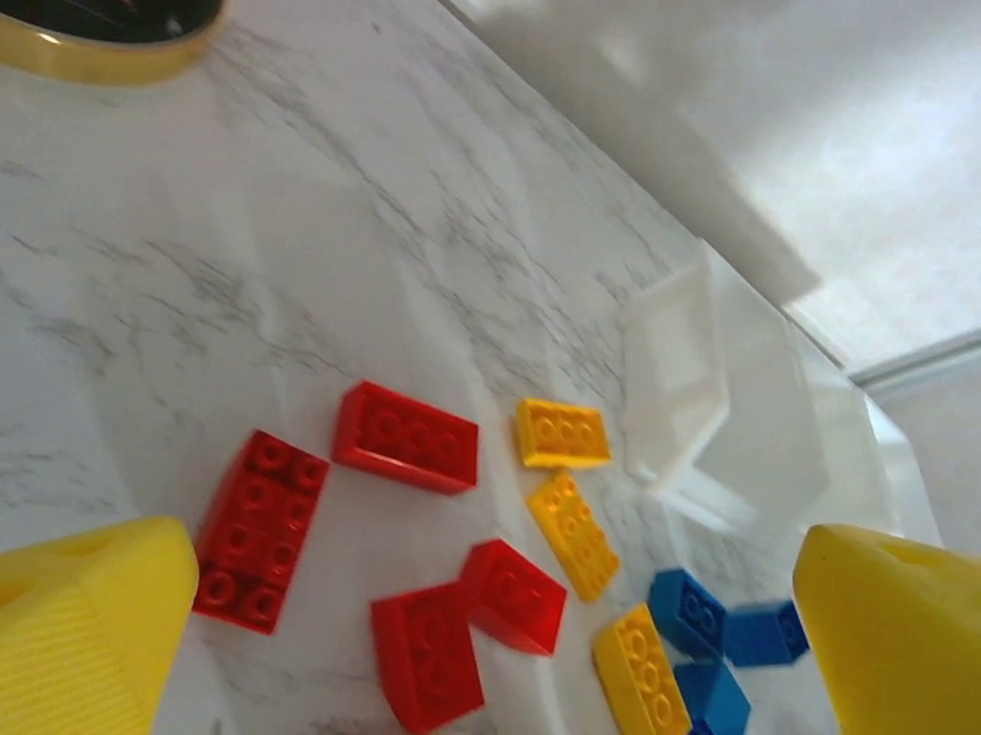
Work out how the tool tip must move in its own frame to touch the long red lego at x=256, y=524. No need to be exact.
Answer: Left: 80 mm, down: 73 mm, forward: 79 mm.
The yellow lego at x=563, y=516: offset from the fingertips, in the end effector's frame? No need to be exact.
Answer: Right: 36 mm, down: 155 mm, forward: 170 mm.
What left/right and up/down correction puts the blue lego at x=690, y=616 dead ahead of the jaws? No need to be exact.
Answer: Right: 111 mm, down: 218 mm.
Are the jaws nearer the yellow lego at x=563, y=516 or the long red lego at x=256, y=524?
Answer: The long red lego.
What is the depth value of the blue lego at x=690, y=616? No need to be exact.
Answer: About 338 mm.
